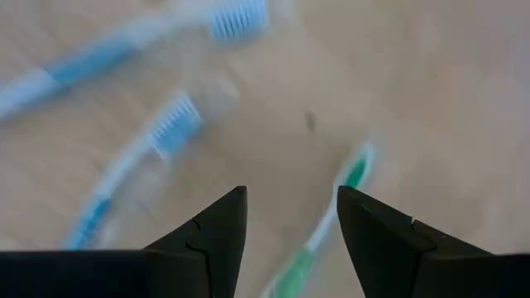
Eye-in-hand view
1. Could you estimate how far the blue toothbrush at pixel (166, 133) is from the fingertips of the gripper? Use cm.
7.3 centimetres.
